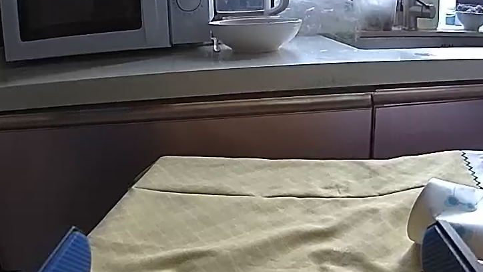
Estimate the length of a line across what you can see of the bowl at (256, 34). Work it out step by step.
Physical span ≈ 15.9 cm
Edge pixels: (213, 34), (296, 34)
Span in the image = 296 − 213 = 83 px
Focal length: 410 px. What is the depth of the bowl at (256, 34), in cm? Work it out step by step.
Depth = focal length × physical span / span in the image = 410 × 15.9 / 83 = 78.5 cm
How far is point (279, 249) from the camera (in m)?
0.305
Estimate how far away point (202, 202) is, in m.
0.380
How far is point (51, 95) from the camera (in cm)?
58.4
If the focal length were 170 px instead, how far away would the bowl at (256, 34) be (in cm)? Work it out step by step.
Depth = focal length × physical span / span in the image = 170 × 15.9 / 83 = 32.6 cm
